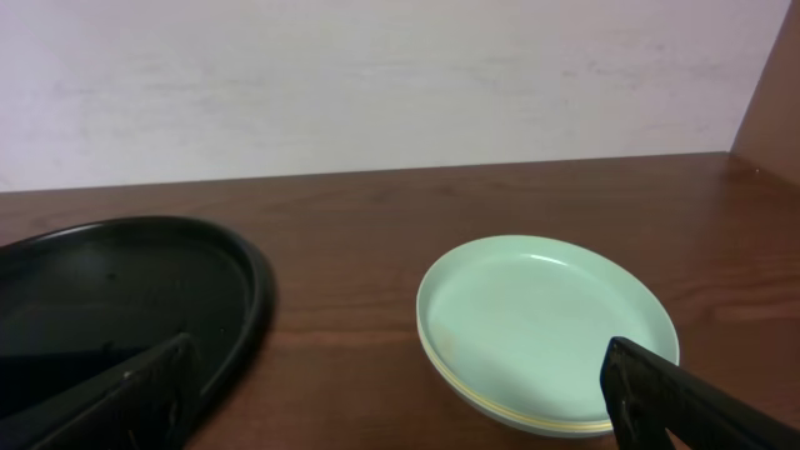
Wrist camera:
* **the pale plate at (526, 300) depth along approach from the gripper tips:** 8.5 in
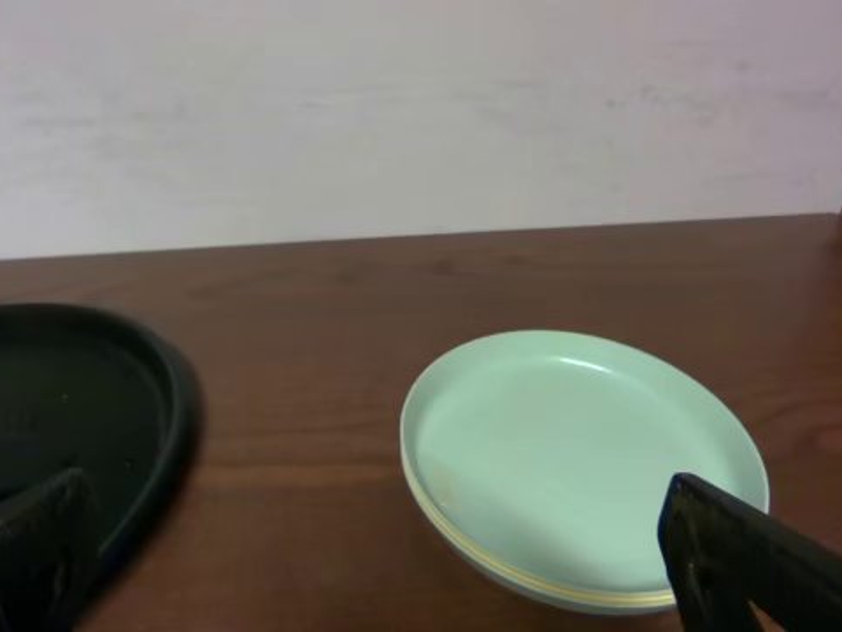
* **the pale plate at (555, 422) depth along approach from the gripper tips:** 8.5 in
